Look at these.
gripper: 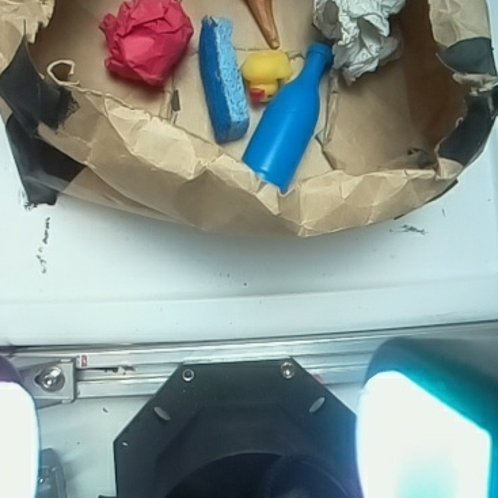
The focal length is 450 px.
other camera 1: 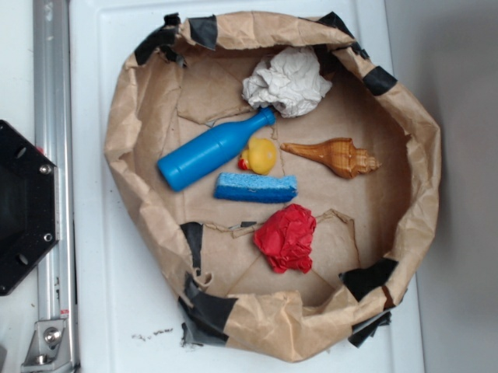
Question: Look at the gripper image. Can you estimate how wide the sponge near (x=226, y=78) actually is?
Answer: ~2.4 centimetres.

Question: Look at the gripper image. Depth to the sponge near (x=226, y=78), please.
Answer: ~26.9 centimetres.

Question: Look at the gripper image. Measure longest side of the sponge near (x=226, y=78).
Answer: ~7.7 centimetres.

